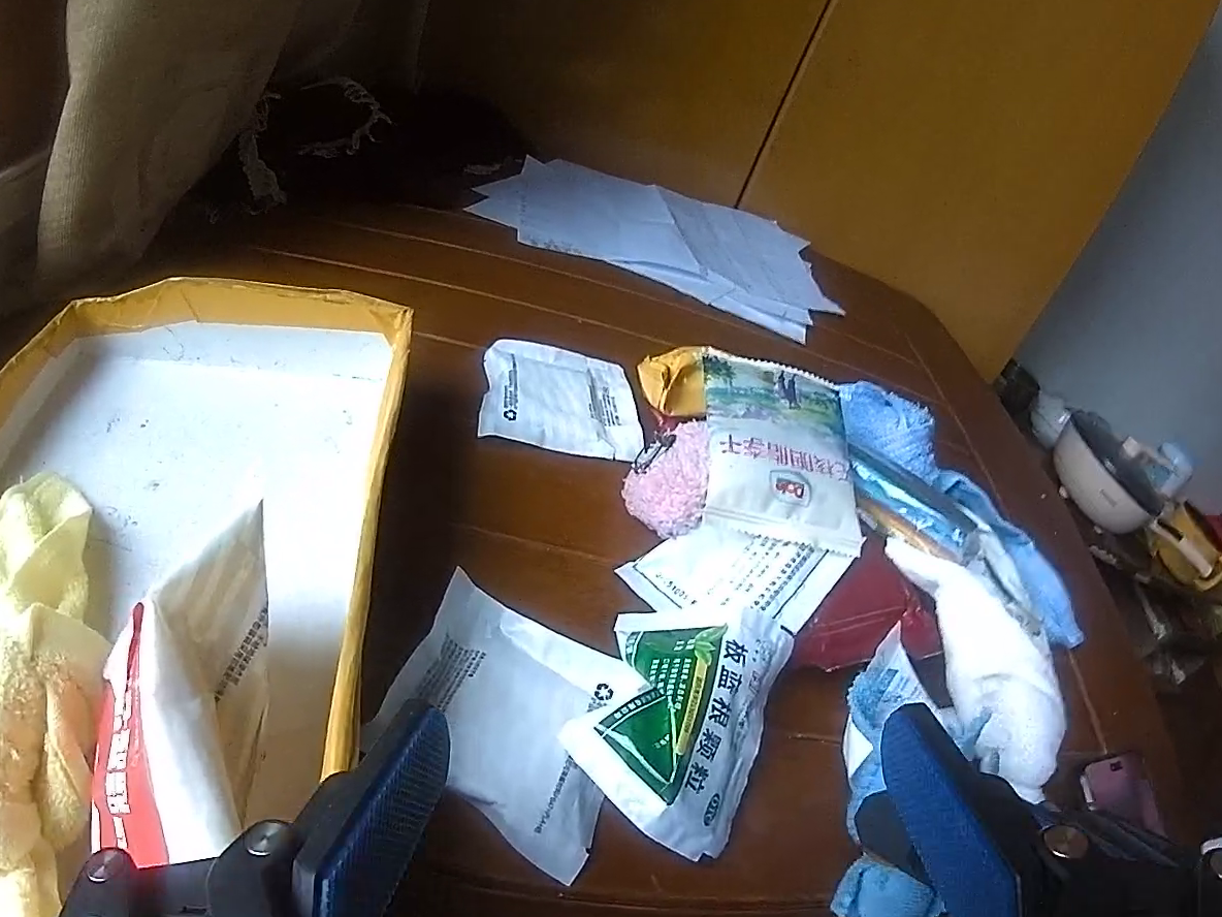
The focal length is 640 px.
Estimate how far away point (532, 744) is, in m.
0.18
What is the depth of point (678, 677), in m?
0.19
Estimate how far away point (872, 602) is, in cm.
25.5
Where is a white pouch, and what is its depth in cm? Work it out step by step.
Pixel: (546, 397)
Endpoints: (488, 385), (638, 416)
Size in pixels = √((638 - 488)² + (416 - 385)²) = 153 px
Physical size ≈ 7.5 cm
Distance from the camera = focal length × physical size / size in pixels = 640 × 7.5 / 153 = 31.4 cm
